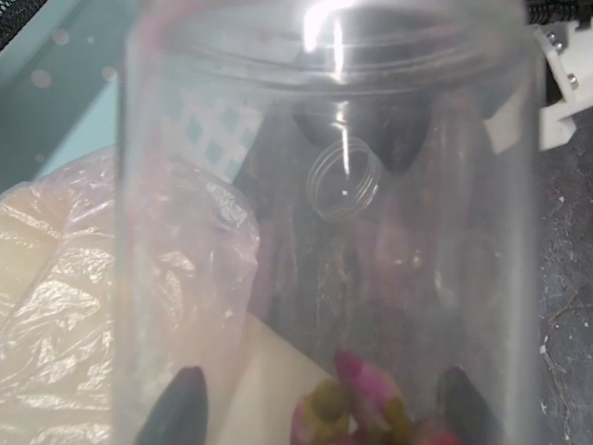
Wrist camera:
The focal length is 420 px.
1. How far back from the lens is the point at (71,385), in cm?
about 16.1 centimeters
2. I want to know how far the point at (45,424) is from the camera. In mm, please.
about 156 millimeters
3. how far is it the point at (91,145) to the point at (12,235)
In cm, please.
about 30.6 centimeters
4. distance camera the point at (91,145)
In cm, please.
about 59.5 centimeters
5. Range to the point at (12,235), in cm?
about 32.0 centimeters
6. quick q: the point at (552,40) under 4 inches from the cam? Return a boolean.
false
